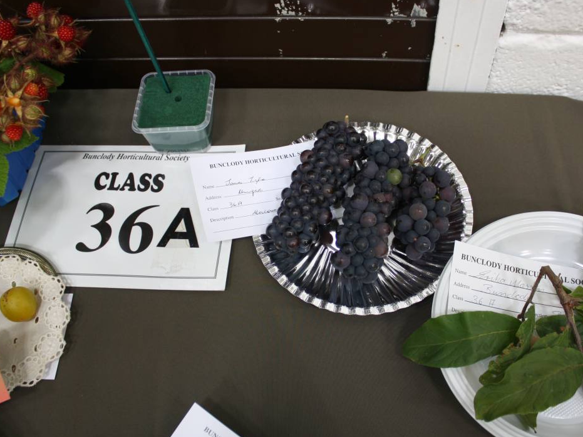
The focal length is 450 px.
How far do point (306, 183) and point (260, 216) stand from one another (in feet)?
0.38

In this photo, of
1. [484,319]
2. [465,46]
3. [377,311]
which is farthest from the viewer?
[465,46]

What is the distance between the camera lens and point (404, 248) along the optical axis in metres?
0.59

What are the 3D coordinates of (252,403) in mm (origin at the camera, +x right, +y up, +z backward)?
(-48, -231, -559)

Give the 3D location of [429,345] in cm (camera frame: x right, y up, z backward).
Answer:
(15, -14, -47)

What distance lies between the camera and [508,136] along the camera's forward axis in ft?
2.30

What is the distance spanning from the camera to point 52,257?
2.19 ft

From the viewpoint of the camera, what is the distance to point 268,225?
63cm

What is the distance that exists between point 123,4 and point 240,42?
0.59ft

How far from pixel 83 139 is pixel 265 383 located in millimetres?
510

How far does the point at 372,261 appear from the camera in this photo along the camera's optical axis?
527mm

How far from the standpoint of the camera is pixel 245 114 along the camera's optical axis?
77 centimetres

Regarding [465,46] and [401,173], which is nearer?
[401,173]

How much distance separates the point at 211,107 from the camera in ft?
2.38

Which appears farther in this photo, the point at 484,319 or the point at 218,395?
the point at 218,395

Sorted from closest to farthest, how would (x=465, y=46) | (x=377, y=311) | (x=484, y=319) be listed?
(x=484, y=319)
(x=377, y=311)
(x=465, y=46)

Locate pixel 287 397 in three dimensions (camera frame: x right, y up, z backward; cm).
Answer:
(-1, -22, -56)

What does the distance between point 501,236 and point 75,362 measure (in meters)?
0.58

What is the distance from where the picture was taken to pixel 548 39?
65 centimetres

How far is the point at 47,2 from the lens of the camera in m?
0.71

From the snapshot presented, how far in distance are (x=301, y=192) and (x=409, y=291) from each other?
0.62ft

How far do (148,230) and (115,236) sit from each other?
0.05 metres

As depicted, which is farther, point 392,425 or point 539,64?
point 539,64
